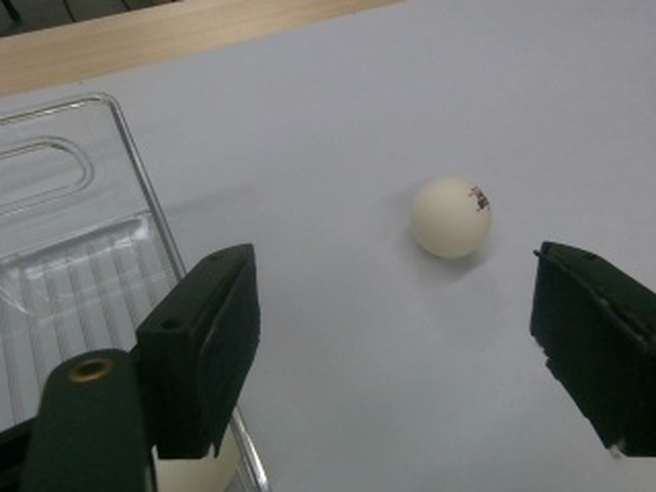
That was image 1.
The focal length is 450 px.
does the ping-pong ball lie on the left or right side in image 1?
right
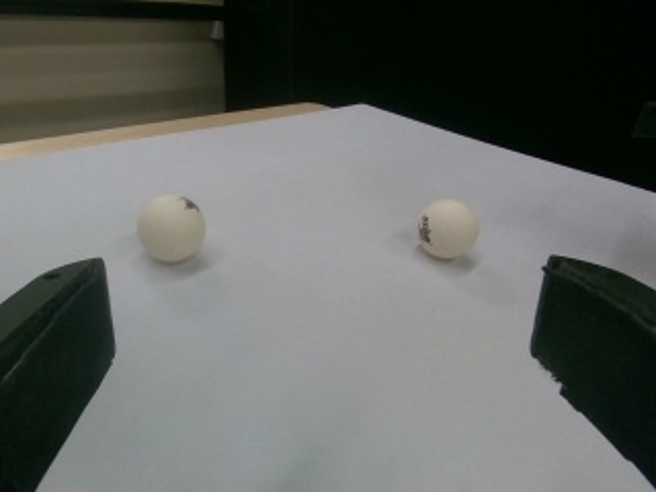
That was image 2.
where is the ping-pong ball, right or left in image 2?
left
